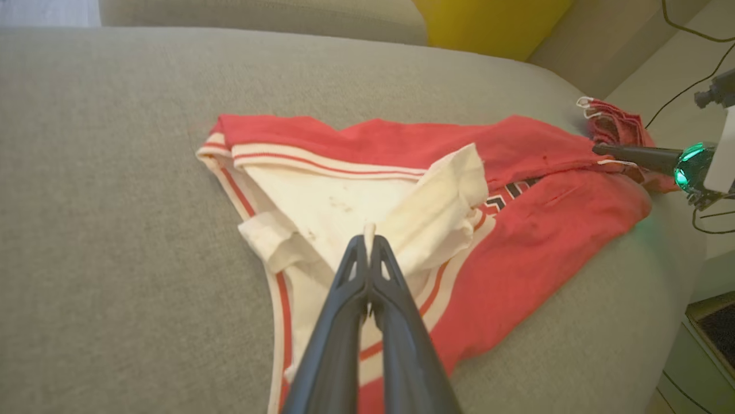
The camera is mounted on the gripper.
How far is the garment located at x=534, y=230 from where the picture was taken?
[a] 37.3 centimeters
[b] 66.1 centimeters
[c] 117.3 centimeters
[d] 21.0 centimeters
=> [d]
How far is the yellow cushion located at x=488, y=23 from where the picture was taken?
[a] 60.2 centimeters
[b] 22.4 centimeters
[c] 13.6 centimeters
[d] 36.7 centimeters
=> [a]
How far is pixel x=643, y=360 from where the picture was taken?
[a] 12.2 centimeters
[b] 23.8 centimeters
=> [b]
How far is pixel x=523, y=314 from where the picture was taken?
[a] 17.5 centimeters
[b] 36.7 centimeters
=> [a]
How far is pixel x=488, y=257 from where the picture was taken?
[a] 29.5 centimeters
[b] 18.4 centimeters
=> [b]
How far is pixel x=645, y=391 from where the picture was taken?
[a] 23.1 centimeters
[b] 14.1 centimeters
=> [a]
